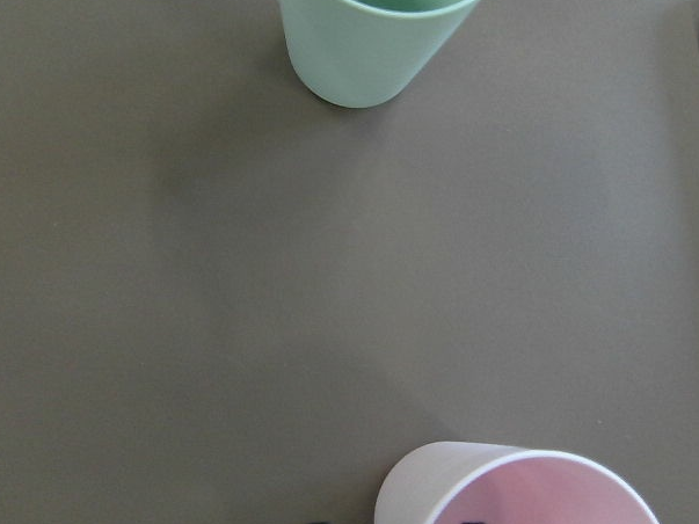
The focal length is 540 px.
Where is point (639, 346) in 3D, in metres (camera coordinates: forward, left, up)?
(0.238, -0.130, -0.038)

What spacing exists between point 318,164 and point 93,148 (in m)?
0.089

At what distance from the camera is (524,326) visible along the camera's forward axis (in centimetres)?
23.1

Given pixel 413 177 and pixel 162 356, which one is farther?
pixel 413 177

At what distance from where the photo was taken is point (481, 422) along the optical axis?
221 millimetres

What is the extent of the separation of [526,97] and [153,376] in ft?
0.665

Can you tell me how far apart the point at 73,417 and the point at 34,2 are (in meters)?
0.167

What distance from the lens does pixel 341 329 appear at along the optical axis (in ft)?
0.716

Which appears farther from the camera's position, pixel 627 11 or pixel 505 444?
pixel 627 11

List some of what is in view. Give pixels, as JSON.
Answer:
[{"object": "cup wall", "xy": [531, 499]}]

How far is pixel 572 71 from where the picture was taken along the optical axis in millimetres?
258

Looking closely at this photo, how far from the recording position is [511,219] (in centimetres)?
23.9

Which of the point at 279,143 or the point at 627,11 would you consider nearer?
the point at 279,143

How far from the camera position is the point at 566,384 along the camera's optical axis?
23.0 cm

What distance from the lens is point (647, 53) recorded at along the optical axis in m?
0.267

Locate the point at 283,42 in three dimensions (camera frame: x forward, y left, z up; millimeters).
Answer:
(236, 29, 96)

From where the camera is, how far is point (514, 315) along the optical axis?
23.1 centimetres

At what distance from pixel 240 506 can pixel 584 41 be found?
26.0cm
